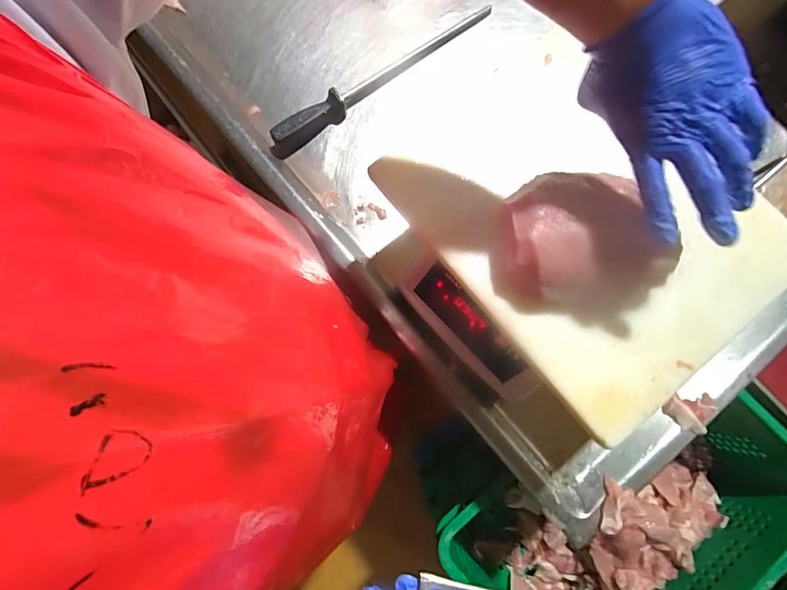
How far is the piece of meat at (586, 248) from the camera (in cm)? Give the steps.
Edge pixels: (490, 254), (679, 254)
True size ≈ 17.7 cm
Size in pixels = 679 - 490 = 189 px
Focal length ≈ 420 px
Distance = focal length * true size / size in pixels = 420 * 17.7 / 189 = 39.3 cm
